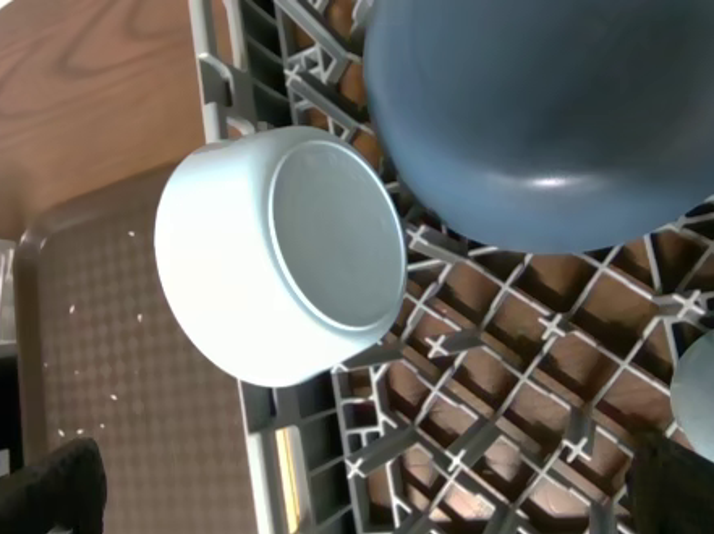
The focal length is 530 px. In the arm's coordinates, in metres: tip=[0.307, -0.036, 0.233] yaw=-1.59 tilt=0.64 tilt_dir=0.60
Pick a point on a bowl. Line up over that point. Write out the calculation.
Bowl: at (290, 258)
Where the gripper would land: (532, 375)
Gap right in the image: about -0.063 m
Gap up in the image: about 0.053 m
Image right, in the arm's axes = (cos(yaw), sin(yaw)) = (cos(-1.59), sin(-1.59)) = (-0.019, -1.000)
Image up, in the arm's axes = (-sin(yaw), cos(yaw)) = (1.000, -0.019)
Move = gap right * image right + gap up * image up = -0.063 * (-0.019, -1.000) + 0.053 * (1.000, -0.019) = (0.054, 0.062) m
Goal = tip + move = (0.307, -0.036) + (0.054, 0.062) = (0.361, 0.026) m
Length of the move = sqrt(0.054^2 + 0.062^2) = 0.082 m
Already lined up (within 0.02 m)? 0.082 >= 0.02, so no
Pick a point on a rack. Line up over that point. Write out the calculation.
Rack: at (509, 403)
Where the gripper would land: (532, 375)
Gap right in the image: about -0.014 m
Gap up in the image: about -0.017 m
Image right, in the arm's axes = (cos(yaw), sin(yaw)) = (cos(-1.59), sin(-1.59)) = (-0.019, -1.000)
Image up, in the arm's axes = (-sin(yaw), cos(yaw)) = (1.000, -0.019)
Move = gap right * image right + gap up * image up = -0.014 * (-0.019, -1.000) + (-0.017) * (1.000, -0.019) = (-0.017, 0.014) m
Goal = tip + move = (0.307, -0.036) + (-0.017, 0.014) = (0.290, -0.022) m
Length of the move = sqrt((-0.017)^2 + 0.014^2) = 0.022 m
Already lined up (within 0.02 m)? 0.022 >= 0.02, so no
